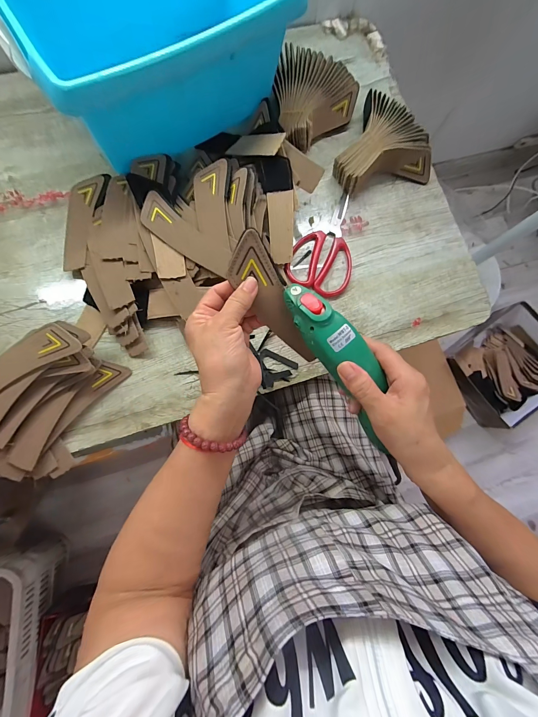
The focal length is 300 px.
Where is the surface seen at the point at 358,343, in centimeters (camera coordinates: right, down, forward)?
(8.3, -1.3, 27.5)

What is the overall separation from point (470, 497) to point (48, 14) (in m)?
0.72

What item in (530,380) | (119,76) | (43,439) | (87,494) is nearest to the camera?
(119,76)

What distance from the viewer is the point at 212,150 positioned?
0.48m

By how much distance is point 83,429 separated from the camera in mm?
396

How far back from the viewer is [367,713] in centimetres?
14.8

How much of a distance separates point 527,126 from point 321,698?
66.44 inches

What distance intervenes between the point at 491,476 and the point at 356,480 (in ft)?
2.77

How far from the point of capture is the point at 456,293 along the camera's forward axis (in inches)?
18.82

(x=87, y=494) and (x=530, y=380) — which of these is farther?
(x=530, y=380)

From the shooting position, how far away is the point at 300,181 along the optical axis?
424mm

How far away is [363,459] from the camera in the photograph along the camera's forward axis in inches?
16.76

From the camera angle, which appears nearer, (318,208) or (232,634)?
(232,634)

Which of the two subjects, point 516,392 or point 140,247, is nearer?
point 140,247

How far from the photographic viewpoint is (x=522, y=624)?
186 millimetres

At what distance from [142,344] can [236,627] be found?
0.33 meters

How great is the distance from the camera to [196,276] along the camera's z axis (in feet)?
1.33

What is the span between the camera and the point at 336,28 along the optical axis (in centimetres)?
54.7

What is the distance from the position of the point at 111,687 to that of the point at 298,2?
0.64 metres

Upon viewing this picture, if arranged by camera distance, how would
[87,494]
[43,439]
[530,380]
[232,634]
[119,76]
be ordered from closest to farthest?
1. [232,634]
2. [119,76]
3. [43,439]
4. [87,494]
5. [530,380]

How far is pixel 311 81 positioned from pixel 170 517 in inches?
25.19

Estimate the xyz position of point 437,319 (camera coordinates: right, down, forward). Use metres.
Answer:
(0.264, -0.061, 0.467)

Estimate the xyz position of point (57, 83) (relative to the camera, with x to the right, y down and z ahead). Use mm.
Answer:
(-208, -270, 292)
